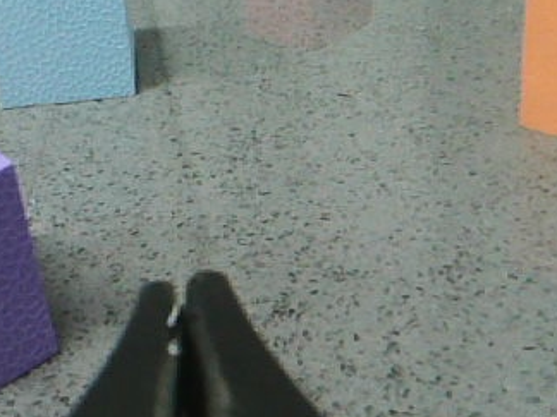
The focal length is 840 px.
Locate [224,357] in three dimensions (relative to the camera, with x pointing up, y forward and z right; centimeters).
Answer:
(-1.6, 9.2, -0.6)

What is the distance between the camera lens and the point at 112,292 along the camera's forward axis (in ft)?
0.828

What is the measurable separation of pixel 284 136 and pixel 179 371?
23.9 centimetres

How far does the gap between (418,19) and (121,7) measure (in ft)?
0.500

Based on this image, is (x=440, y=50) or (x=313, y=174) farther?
(x=440, y=50)

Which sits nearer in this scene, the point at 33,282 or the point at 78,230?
the point at 33,282

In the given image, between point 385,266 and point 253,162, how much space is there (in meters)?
0.074

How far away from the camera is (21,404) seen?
217 mm

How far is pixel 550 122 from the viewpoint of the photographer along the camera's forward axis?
0.313 meters

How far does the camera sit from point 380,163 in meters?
0.305

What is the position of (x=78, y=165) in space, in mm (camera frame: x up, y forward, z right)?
(16, 316, -76)

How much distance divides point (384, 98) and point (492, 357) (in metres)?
0.147

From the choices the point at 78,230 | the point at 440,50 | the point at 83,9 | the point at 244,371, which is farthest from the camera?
the point at 440,50

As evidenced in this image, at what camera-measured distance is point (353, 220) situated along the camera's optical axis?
0.913ft

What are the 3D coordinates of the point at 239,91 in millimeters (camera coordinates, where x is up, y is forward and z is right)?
(50, 361, -16)

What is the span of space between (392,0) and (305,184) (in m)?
0.179

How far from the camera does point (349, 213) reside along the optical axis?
0.281 metres

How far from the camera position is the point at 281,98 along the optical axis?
0.354m

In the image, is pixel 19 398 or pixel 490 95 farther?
pixel 490 95

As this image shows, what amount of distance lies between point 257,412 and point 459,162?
0.234 metres

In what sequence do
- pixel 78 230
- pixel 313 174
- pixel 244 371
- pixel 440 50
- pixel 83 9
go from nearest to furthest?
1. pixel 244 371
2. pixel 78 230
3. pixel 313 174
4. pixel 83 9
5. pixel 440 50

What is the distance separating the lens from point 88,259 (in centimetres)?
26.6

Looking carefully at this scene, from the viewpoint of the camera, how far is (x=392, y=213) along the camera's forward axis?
280 millimetres
